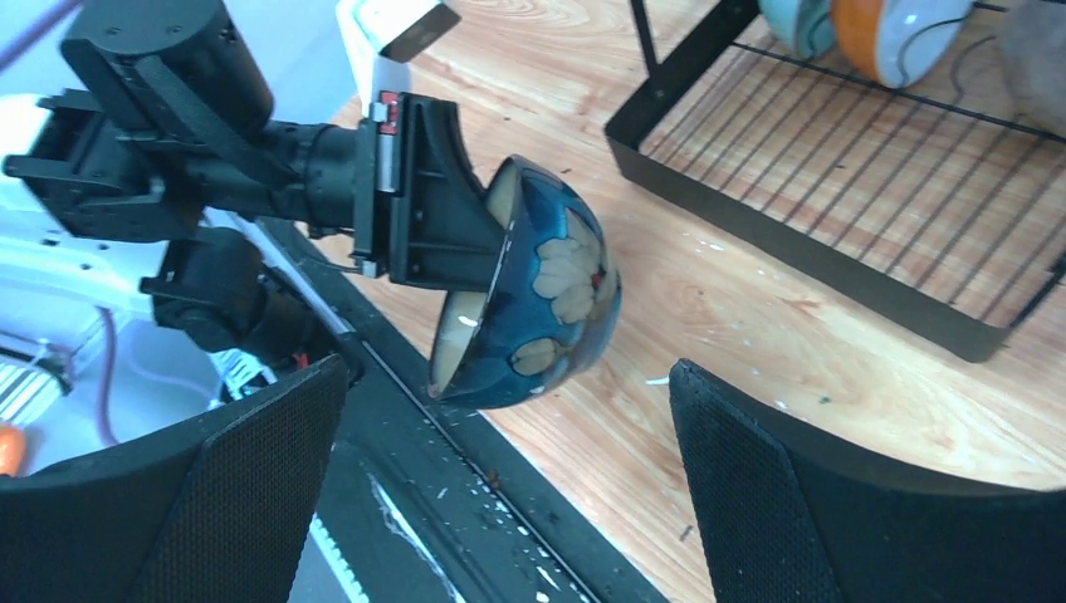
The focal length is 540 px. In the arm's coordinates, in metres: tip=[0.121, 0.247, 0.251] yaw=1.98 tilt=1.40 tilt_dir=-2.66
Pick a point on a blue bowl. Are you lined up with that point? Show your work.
Blue bowl: at (523, 333)
Where the gripper would land if it went straight down: (666, 502)
Offset right in the image: about -0.015 m
Offset up in the image: about 0.035 m
Image right, in the arm's axes = (cos(yaw), sin(yaw)) = (cos(1.98), sin(1.98)) = (-0.398, 0.917)
Image up, in the arm's axes = (-sin(yaw), cos(yaw)) = (-0.917, -0.398)
Move = offset right * image right + offset up * image up = -0.015 * (-0.398, 0.917) + 0.035 * (-0.917, -0.398) = (-0.026, -0.028) m
Goal = tip + move = (0.121, 0.247) + (-0.026, -0.028) = (0.095, 0.219) m
Length of the move = sqrt((-0.026)^2 + (-0.028)^2) = 0.038 m
Lined up (within 0.02 m)? 0.038 >= 0.02, so no
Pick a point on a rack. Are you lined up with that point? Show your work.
Rack: at (894, 187)
Where the gripper would land if it went straight down: (666, 502)
Offset right in the image: about 0.184 m
Offset up in the image: about 0.195 m
Image right, in the arm's axes = (cos(yaw), sin(yaw)) = (cos(1.98), sin(1.98)) = (-0.398, 0.917)
Image up, in the arm's axes = (-sin(yaw), cos(yaw)) = (-0.917, -0.398)
Move = offset right * image right + offset up * image up = 0.184 * (-0.398, 0.917) + 0.195 * (-0.917, -0.398) = (-0.252, 0.091) m
Goal = tip + move = (0.121, 0.247) + (-0.252, 0.091) = (-0.131, 0.338) m
Length of the move = sqrt((-0.252)^2 + 0.091^2) = 0.268 m
Lined up (within 0.02 m)? 0.268 >= 0.02, so no
